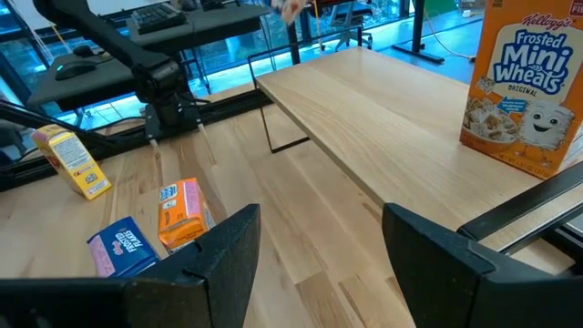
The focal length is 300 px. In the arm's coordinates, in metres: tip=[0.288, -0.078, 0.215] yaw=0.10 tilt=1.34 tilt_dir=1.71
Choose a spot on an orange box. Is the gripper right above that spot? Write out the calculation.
Orange box: at (523, 117)
Spot straight below the gripper: below the image
Error right in the image ≈ 0.142 m
Error up in the image ≈ 0.105 m
Image right, in the arm's axes = (cos(yaw), sin(yaw)) = (cos(0.10), sin(0.10)) = (0.995, 0.100)
Image up, in the arm's axes = (-sin(yaw), cos(yaw)) = (-0.100, 0.995)
Move = error right · image right + error up · image up = 0.142 · (0.995, 0.100) + 0.105 · (-0.100, 0.995) = (0.131, 0.119) m
New position = tip + move = (0.288, -0.078) + (0.131, 0.119) = (0.419, 0.041) m
Length of the move = √(0.131² + 0.119²) = 0.177 m
Lined up (within 0.02 m)? 0.177 ≥ 0.02, so no
